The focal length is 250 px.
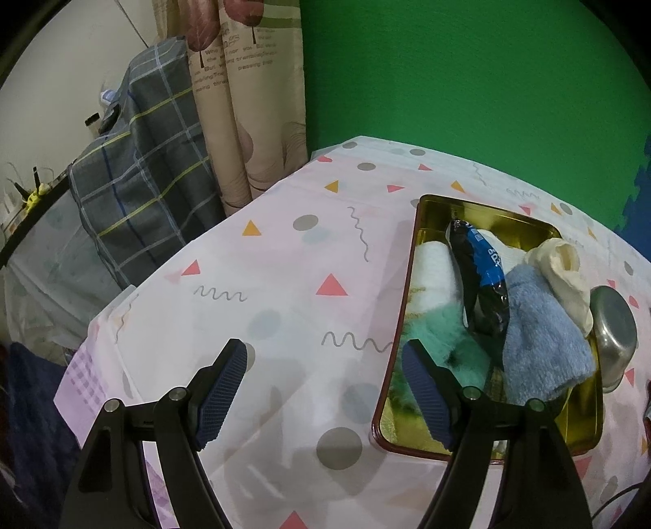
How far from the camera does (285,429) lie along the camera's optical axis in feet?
0.503

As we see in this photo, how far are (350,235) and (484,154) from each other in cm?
34.5

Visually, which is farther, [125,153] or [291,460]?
[125,153]

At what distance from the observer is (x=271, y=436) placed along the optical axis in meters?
0.150

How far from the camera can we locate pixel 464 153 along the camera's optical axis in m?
0.393

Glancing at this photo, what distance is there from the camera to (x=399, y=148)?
439mm

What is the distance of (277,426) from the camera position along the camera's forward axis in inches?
6.09

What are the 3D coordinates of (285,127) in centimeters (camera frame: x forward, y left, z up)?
(46.6, 8.3, 31.8)

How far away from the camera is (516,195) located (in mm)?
309

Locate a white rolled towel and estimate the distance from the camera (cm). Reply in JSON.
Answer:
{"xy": [435, 272], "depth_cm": 18.9}

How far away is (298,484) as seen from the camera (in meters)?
0.125

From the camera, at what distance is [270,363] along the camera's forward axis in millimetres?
188

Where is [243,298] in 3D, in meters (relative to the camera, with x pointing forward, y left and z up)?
(0.236, 0.079, -0.022)

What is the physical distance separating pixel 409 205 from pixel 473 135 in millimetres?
251

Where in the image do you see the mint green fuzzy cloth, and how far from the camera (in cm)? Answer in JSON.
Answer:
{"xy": [439, 337], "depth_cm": 14.2}

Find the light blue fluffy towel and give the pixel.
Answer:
(541, 346)

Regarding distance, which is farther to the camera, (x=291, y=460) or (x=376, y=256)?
(x=376, y=256)

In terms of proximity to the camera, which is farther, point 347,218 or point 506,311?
point 347,218

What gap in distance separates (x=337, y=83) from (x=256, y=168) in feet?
0.958

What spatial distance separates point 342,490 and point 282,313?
0.155 m
